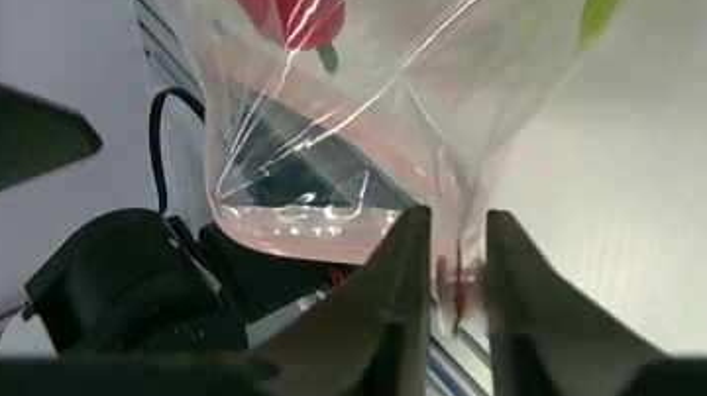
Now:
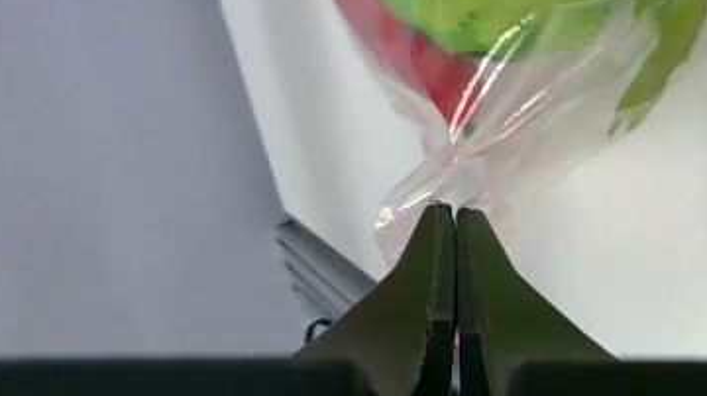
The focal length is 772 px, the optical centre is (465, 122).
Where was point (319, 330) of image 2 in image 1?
[171, 100]
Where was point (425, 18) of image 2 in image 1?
moved
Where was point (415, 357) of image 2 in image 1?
on the gripper
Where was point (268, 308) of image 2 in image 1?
[111, 71]
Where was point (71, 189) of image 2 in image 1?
out of view
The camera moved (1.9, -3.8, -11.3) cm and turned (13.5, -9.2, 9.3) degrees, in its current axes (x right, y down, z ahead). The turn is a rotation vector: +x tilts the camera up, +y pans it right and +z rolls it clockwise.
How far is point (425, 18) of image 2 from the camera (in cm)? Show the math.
Same point in image 1: it moved, so can't triangulate
Depth ≈ 17.7 cm
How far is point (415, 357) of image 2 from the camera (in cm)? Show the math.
Same point in image 1: it moves with the camera, so can't triangulate
Depth ≈ 7.8 cm
